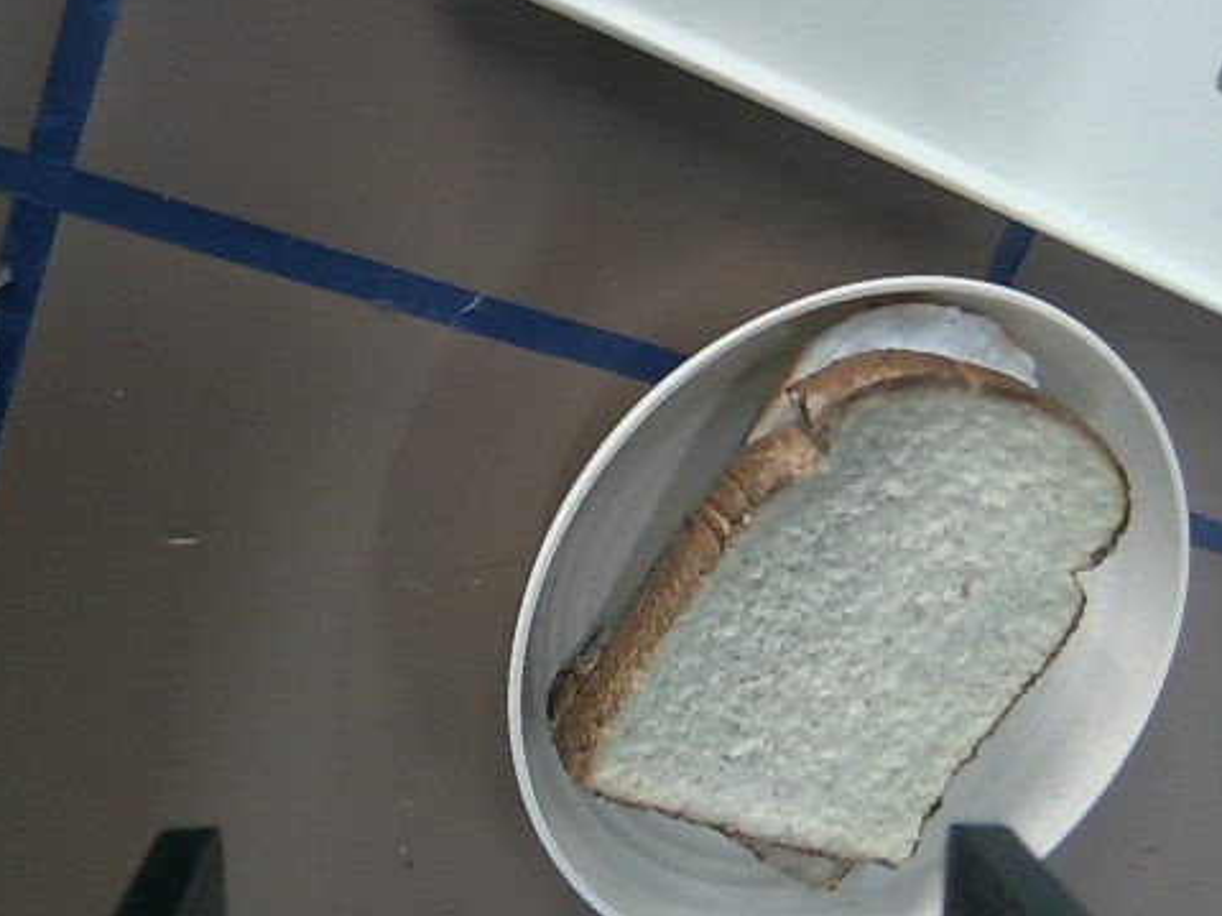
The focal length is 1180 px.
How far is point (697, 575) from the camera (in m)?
0.285
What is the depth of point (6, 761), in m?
0.293
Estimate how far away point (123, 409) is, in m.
0.276
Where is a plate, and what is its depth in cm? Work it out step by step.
Position in the image: (664, 876)
Edges: (540, 834), (1153, 407)
Span in pixels = √((1153 − 540)² + (834 − 407)²) = 747 px
Real span ≈ 19.7 cm
Distance = focal length × real span / span in pixels = 1180 × 19.7 / 747 = 31.1 cm
